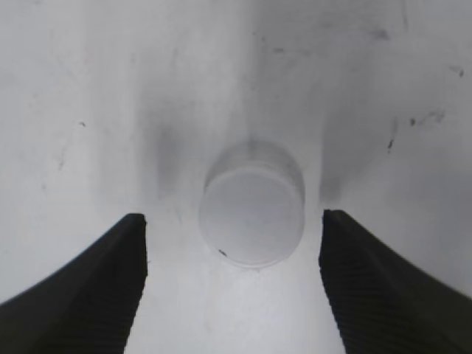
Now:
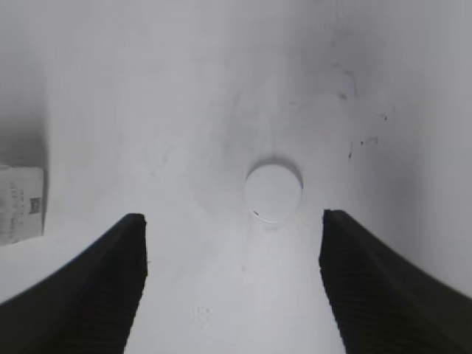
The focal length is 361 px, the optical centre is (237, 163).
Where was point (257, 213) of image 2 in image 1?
[224, 253]
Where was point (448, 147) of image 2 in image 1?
out of view
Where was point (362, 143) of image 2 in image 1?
[413, 122]
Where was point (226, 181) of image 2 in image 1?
[168, 194]
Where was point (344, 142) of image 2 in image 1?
[381, 121]
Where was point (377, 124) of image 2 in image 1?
[447, 84]
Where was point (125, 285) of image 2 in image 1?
on the gripper
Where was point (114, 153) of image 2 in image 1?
out of view
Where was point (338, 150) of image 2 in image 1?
[368, 136]
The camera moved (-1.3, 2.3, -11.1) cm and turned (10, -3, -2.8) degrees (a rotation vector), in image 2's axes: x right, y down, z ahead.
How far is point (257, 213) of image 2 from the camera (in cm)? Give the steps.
In image 1: (224, 253)
Lens distortion: small
Corrected for the turn = (224, 253) rotated by (-10, 3, 2.8) degrees = (236, 323)
Parallax in y = 323 − 213 = 110 px
Pixels from centre = 323 − 163 = 160 px
Depth = (focal length × move down − pixels from centre × move ahead) ÷ parallax = (361 × 2.3 − 160 × (-11.1)) ÷ 110 = (830.3 − (-1776)) ÷ 110 = 2606.3 ÷ 110 = 23.7 cm
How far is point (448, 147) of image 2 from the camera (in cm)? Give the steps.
In image 1: out of view, so can't triangulate
Estimated depth ≈ 22.4 cm
